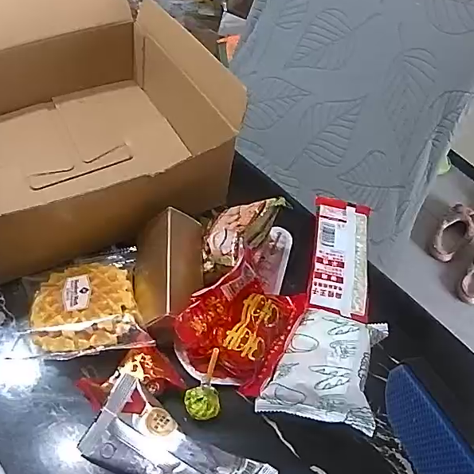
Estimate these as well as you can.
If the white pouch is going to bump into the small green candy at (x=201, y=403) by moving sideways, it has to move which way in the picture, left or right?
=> Left
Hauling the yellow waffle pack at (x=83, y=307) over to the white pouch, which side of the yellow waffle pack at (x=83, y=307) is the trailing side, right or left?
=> Left
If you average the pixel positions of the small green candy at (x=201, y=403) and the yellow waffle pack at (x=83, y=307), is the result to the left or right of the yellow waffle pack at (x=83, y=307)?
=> Right
